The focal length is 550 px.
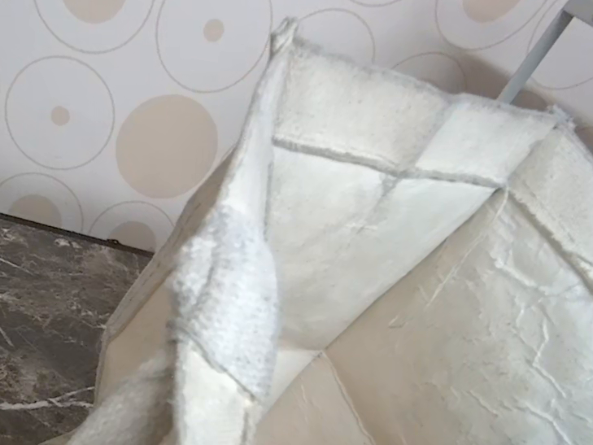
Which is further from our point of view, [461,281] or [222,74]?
[222,74]

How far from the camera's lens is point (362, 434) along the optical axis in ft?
1.048

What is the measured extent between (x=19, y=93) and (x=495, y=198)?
40.8 cm

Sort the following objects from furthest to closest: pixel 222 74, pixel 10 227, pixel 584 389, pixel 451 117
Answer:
pixel 222 74, pixel 10 227, pixel 584 389, pixel 451 117

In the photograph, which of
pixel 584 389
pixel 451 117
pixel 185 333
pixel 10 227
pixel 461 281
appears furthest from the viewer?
pixel 10 227

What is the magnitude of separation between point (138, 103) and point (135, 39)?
5.5cm

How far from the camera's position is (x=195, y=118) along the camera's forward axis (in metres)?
0.559

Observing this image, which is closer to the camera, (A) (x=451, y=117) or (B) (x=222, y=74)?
(A) (x=451, y=117)

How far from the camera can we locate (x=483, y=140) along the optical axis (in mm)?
246

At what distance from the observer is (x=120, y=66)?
1.661 feet

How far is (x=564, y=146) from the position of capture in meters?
0.266

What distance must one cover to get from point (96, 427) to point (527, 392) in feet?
0.743

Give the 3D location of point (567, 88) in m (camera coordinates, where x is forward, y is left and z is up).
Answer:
(0.678, -0.252, 0.115)

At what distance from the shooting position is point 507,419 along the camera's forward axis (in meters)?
0.275

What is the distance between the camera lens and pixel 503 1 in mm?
602

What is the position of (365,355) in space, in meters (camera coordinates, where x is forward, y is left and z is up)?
(0.317, -0.035, -0.069)

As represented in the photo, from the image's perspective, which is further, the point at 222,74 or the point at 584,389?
the point at 222,74

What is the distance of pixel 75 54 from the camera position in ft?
1.592

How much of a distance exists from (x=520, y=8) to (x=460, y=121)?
0.426m

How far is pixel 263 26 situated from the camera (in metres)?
0.537

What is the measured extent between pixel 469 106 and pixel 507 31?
427 mm

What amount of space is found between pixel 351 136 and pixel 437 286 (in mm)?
112

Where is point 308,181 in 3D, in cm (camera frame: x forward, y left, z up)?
(20.9, -0.2, 1.2)
